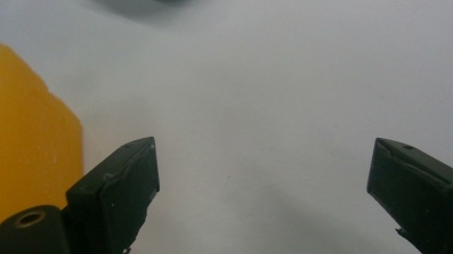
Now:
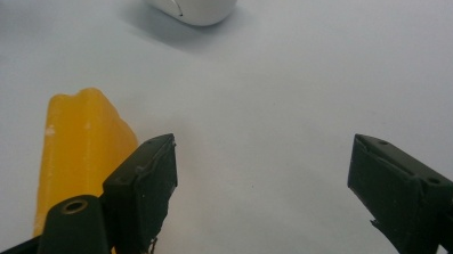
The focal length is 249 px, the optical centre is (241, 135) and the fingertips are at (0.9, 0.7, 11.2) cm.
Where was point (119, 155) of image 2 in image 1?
[39, 136]
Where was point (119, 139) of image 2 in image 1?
[44, 117]
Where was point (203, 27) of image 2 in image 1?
[169, 0]
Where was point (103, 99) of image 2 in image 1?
[16, 61]
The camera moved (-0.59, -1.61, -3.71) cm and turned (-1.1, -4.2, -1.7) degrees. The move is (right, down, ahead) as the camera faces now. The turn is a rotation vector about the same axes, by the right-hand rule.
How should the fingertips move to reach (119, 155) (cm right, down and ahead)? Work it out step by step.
Match in image 1: (39, 136)
Lens distortion: small
Corrected for the turn = (39, 136) rotated by (1.1, 4.2, 1.7) degrees = (68, 126)
Parallax in x = 68 − 119 = -51 px
Pixels from centre = 68 − 241 = -173 px
Depth = (focal length × move right − pixels from centre × move ahead) ÷ parallax = (249 × (-0.59) − (-173) × (-3.71)) ÷ (-51) = (-146.91 − 641.83) ÷ (-51) = -788.74 ÷ (-51) = 15.5 cm
Right of the camera = (x − centre x) × depth ÷ focal length = (119 − 241) × 15.5 ÷ 249 = -7.6 cm
Down from the camera = (y − centre y) × depth ÷ focal length = (155 − 135) × 15.5 ÷ 249 = 1.2 cm
From the fingertips = (right, down, depth) − fingertips = (-7.6, 1.2, 15.5) − (0.9, 0.7, 11.2) = (-8.5, 0.5, 4.3) cm
Would closing now pinch that exact spot? no
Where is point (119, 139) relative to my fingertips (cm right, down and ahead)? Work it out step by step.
Match in image 1: (44, 117)
Lens distortion: small
Corrected for the turn = (44, 117) rotated by (1.1, 4.2, 1.7) degrees = (72, 108)
Parallax in x = 72 − 119 = -47 px
Pixels from centre = 72 − 241 = -169 px
Depth = (focal length × move right − pixels from centre × move ahead) ÷ parallax = (249 × (-0.59) − (-169) × (-3.71)) ÷ (-47) = (-146.91 − 626.99) ÷ (-47) = -773.9 ÷ (-47) = 16.5 cm
Right of the camera = (x − centre x) × depth ÷ focal length = (119 − 241) × 16.5 ÷ 249 = -8.1 cm
Down from the camera = (y − centre y) × depth ÷ focal length = (139 − 135) × 16.5 ÷ 249 = 0.3 cm
From the fingertips = (right, down, depth) − fingertips = (-8.1, 0.3, 16.5) − (0.9, 0.7, 11.2) = (-9.0, -0.4, 5.3) cm
Would closing now pinch that exact spot? no
